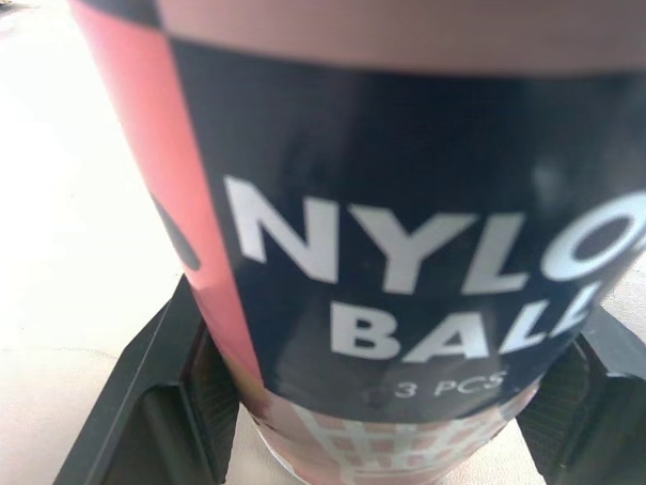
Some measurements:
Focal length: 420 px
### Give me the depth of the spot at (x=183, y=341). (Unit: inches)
The camera is 2.4 in from the spot at (x=183, y=341).

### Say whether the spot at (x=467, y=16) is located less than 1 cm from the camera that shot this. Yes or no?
No.

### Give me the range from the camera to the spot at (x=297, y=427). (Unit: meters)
I'd say 0.062 m.

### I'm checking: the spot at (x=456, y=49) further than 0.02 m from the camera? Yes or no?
Yes.

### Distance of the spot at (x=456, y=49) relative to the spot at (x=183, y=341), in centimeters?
It's about 5.1 cm.

